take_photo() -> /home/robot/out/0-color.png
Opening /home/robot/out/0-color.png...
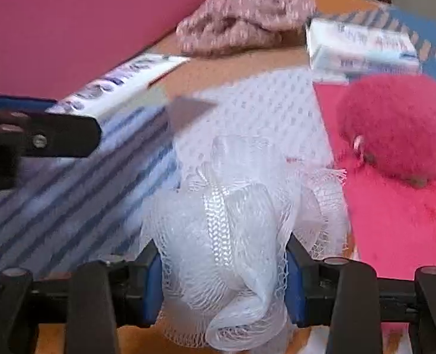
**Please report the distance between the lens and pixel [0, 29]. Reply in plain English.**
Pixel [0, 29] appears at a camera distance of 22 cm.

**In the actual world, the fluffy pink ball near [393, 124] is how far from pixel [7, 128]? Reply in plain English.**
The fluffy pink ball near [393, 124] and pixel [7, 128] sit about 17 cm from each other.

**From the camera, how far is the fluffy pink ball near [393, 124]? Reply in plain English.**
The depth of the fluffy pink ball near [393, 124] is 20 cm.

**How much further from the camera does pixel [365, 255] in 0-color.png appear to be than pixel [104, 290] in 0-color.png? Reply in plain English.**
The depth gap between pixel [104, 290] in 0-color.png and the farther pixel [365, 255] in 0-color.png is 10 cm.

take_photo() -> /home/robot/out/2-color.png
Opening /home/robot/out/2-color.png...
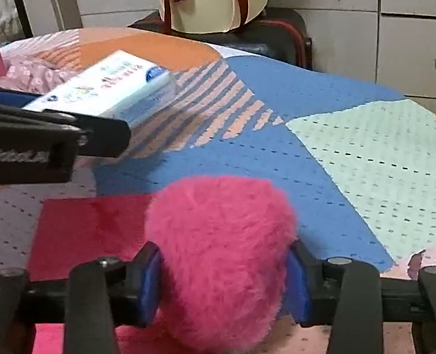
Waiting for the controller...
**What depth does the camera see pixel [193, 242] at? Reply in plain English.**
Measured from the camera, pixel [193, 242] is 12 cm away.

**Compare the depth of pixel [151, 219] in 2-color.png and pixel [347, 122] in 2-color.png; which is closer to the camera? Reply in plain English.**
Comparing how far pixel [151, 219] in 2-color.png and pixel [347, 122] in 2-color.png are from the camera, the nearer is pixel [151, 219] in 2-color.png.

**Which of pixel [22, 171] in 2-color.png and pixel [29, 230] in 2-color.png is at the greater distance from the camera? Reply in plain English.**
Ranking pixel [22, 171] in 2-color.png and pixel [29, 230] in 2-color.png by depth, the farther comes out as pixel [29, 230] in 2-color.png.

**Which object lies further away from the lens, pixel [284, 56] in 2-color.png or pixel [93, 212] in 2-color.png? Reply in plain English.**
Checking pixel [284, 56] in 2-color.png against pixel [93, 212] in 2-color.png, the farther from the camera turns out to be pixel [284, 56] in 2-color.png.

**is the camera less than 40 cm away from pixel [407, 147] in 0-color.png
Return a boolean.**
true

